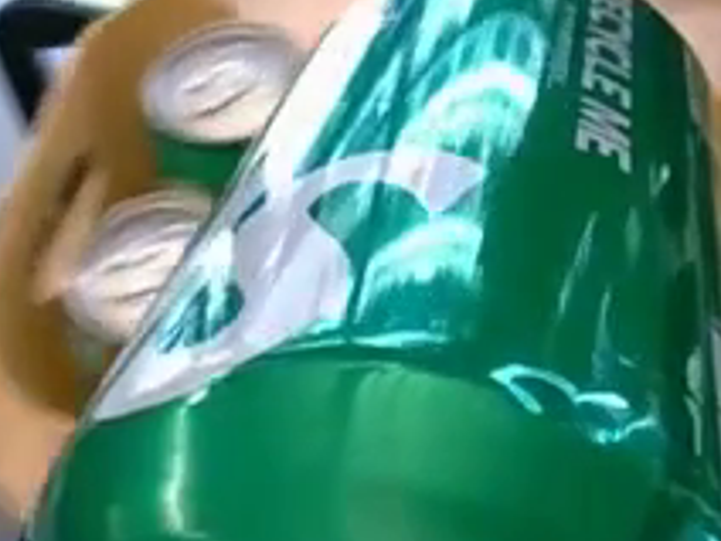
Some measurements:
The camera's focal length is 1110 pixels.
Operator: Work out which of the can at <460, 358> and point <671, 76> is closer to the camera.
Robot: the can at <460, 358>
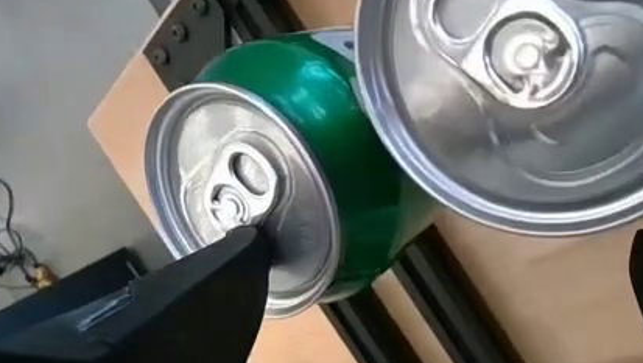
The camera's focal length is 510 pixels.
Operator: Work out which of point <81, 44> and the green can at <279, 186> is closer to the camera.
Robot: the green can at <279, 186>
